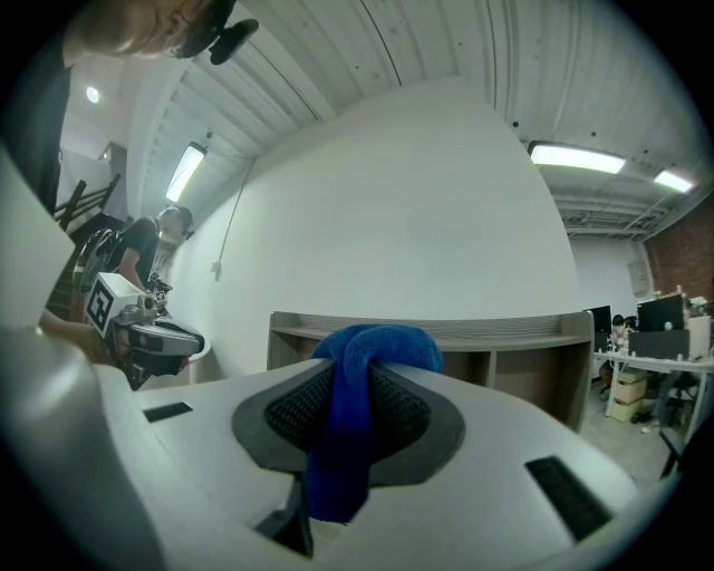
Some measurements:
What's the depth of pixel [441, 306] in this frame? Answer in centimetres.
Approx. 43.9 centimetres.
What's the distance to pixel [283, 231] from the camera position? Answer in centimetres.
Approx. 82.7 centimetres.
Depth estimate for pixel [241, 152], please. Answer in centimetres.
Approx. 132.2 centimetres.
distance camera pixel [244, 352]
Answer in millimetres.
Approx. 773 millimetres.
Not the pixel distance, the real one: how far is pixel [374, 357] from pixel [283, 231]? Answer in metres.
Approx. 0.874 metres.
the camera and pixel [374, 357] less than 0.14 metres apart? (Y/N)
Y.
